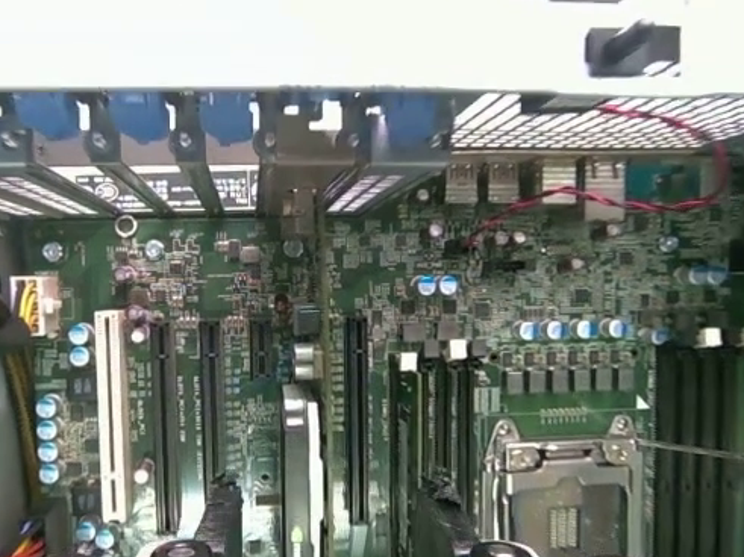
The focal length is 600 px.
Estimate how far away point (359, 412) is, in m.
0.253
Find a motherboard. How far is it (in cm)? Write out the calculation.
Pixel: (429, 336)
Edge pixels: (41, 462), (656, 388)
Size in the image = sqrt((656 - 41)^2 + (462 - 388)^2) = 619 px
Actual size: about 27.2 cm
Distance from the camera = focal length * actual size / size in the image = 600 * 27.2 / 619 = 26.4 cm
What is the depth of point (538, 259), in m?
0.264
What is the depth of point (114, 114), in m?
0.131
